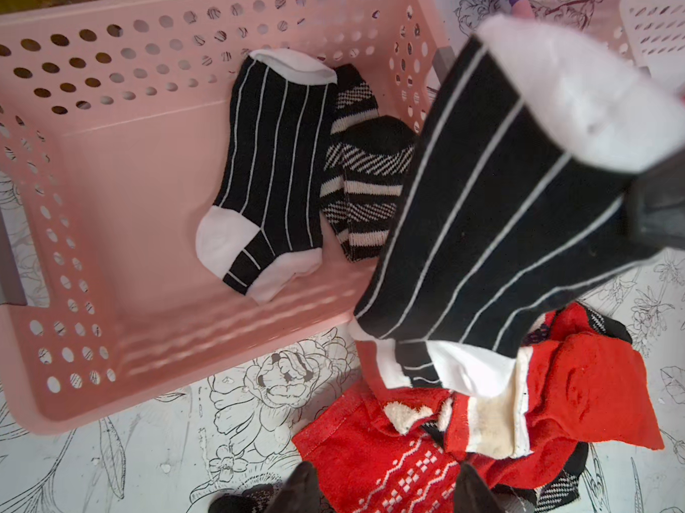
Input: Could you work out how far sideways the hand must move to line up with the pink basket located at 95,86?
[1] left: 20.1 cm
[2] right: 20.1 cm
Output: [1]
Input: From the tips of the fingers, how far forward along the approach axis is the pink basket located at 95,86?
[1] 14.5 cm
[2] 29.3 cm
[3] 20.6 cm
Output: [3]
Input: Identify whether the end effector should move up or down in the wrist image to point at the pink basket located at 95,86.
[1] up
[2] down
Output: [1]
